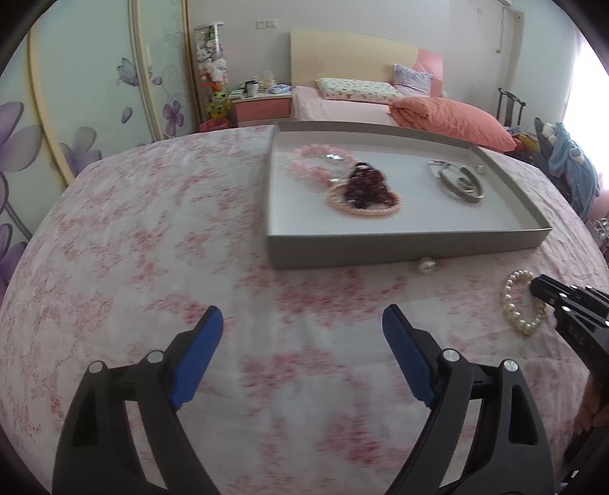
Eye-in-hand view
camera proximity pixel (353, 112) vs pixel (113, 183) ... pixel (113, 183)
camera range to pixel (222, 232) ... 190 mm
pixel (243, 131) depth value ... 340 mm
